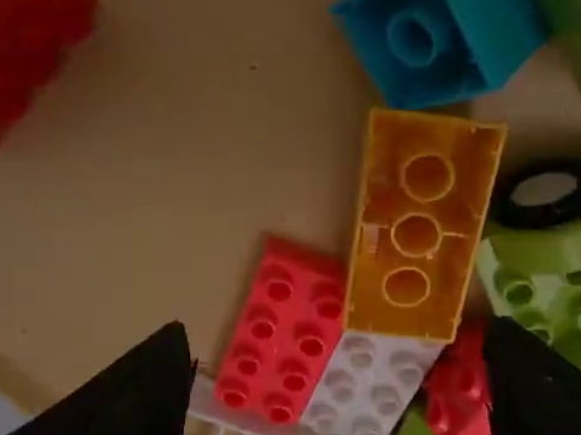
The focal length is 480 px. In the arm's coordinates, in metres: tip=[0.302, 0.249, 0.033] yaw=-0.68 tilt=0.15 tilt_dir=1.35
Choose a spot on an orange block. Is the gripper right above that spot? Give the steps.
Orange block: at (430, 163)
Spot straight below the gripper: (347, 261)
Offset right in the picture ≈ 0.020 m
Offset up in the picture ≈ 0.028 m
Picture right, in the arm's axes = (cos(yaw), sin(yaw)) = (cos(-0.68), sin(-0.68)) = (0.778, -0.629)
Picture up, in the arm's axes = (-sin(yaw), cos(yaw)) = (0.629, 0.778)
Move = offset right × picture right + offset up × picture up = 0.020 × (0.778, -0.629) + 0.028 × (0.629, 0.778) = (0.033, 0.009) m
New position = tip + move = (0.302, 0.249) + (0.033, 0.009) = (0.335, 0.258) m
Distance to move = √(0.033² + 0.009²) = 0.034 m
Lined up (within 0.02 m)? 0.034 ≥ 0.02, so no
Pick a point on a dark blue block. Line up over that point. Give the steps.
Dark blue block: at (443, 28)
Spot straight below the gripper: (347, 261)
Offset right in the picture ≈ 0.021 m
Offset up in the picture ≈ 0.060 m
Picture right, in the arm's axes = (cos(yaw), sin(yaw)) = (cos(-0.68), sin(-0.68)) = (0.778, -0.629)
Picture up, in the arm's axes = (-sin(yaw), cos(yaw)) = (0.629, 0.778)
Move = offset right × picture right + offset up × picture up = 0.021 × (0.778, -0.629) + 0.060 × (0.629, 0.778) = (0.054, 0.033) m
New position = tip + move = (0.302, 0.249) + (0.054, 0.033) = (0.356, 0.282) m
Distance to move = √(0.054² + 0.033²) = 0.063 m
Lined up before the move (within 0.02 m)? 0.063 ≥ 0.02, so no
